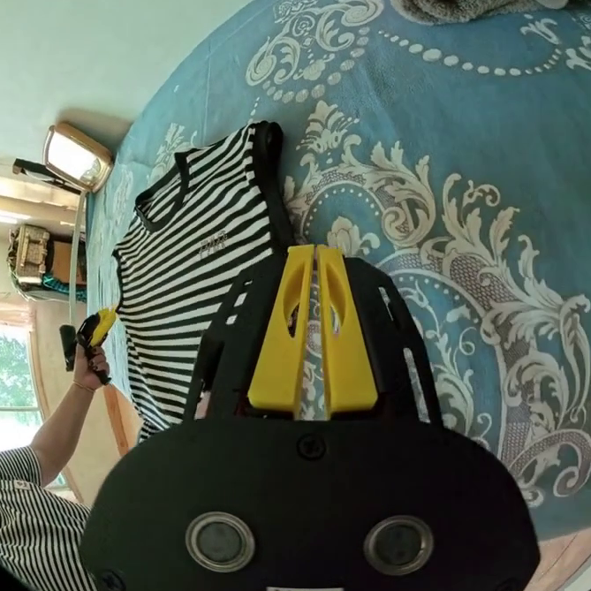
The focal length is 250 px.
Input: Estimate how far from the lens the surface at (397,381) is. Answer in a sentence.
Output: I'd say 6.5 cm.
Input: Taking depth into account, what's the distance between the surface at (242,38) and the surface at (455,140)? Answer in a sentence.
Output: I get 37.2 cm.
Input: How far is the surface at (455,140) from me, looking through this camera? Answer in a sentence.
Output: I'd estimate 11.1 cm.
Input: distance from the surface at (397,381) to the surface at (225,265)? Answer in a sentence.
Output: It's about 20.2 cm.
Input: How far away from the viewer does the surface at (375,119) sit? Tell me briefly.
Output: About 14.1 cm.
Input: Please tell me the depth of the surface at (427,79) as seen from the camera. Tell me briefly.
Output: 11.4 cm, roughly.
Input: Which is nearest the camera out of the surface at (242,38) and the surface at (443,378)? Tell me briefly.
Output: The surface at (443,378), it seems.
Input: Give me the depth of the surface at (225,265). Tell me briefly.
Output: 23.5 cm, roughly.
